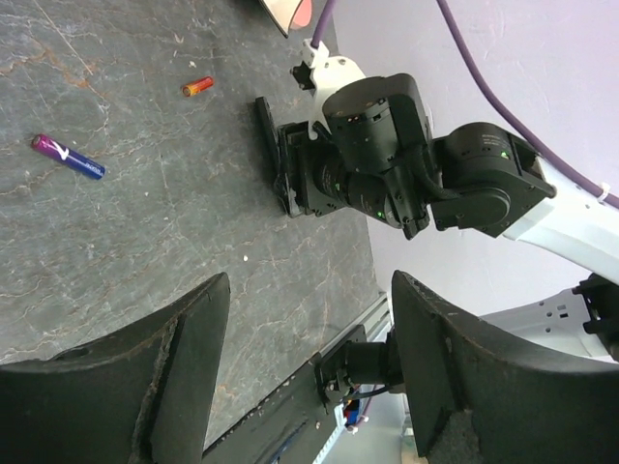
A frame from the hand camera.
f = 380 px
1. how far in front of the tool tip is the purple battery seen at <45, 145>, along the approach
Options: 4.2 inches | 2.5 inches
4.2 inches
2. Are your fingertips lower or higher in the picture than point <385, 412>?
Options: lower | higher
higher
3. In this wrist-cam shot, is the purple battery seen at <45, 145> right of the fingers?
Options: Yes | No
No
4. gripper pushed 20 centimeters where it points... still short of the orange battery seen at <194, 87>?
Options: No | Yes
Yes
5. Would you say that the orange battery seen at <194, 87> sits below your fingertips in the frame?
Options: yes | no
no
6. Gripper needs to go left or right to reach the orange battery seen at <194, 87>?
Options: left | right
left
